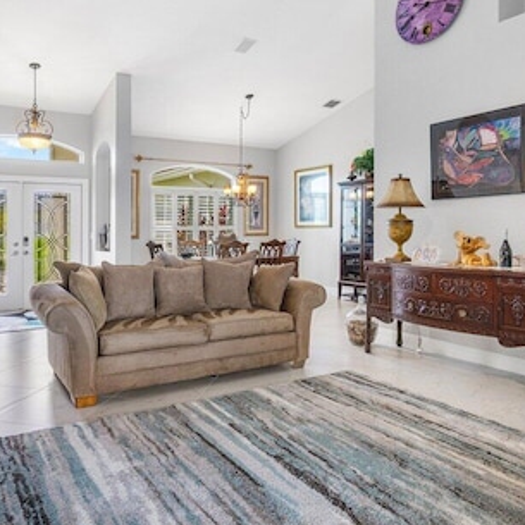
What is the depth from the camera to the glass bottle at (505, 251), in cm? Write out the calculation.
Edge pixels: (505, 229), (505, 268)
True size across the view ≈ 28.4 cm
Apparent size = 268 − 229 = 39 px
Focal length ≈ 490 px
Depth = focal length × true size / apparent size = 490 × 28.4 / 39 = 356.8 cm
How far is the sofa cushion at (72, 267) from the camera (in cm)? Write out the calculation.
Edge pixels: (53, 268), (101, 268)
True size across the view ≈ 34.8 cm
Apparent size = 101 − 53 = 48 px
Depth = focal length × true size / apparent size = 490 × 34.8 / 48 = 355.2 cm
